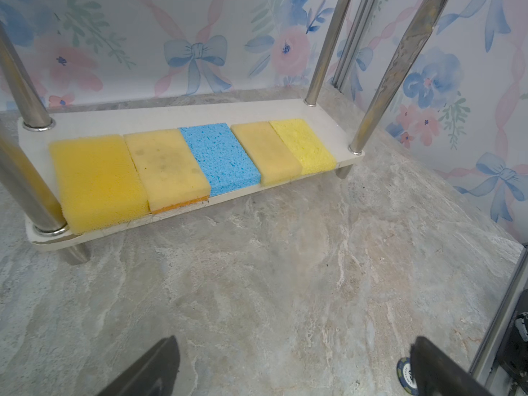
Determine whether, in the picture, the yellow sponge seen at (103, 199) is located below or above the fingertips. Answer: Above.
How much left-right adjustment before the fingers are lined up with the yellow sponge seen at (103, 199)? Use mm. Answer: Left: 192 mm.
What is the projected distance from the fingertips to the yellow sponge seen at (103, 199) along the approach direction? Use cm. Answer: 16.7 cm.
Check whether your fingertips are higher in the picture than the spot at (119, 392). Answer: Yes.
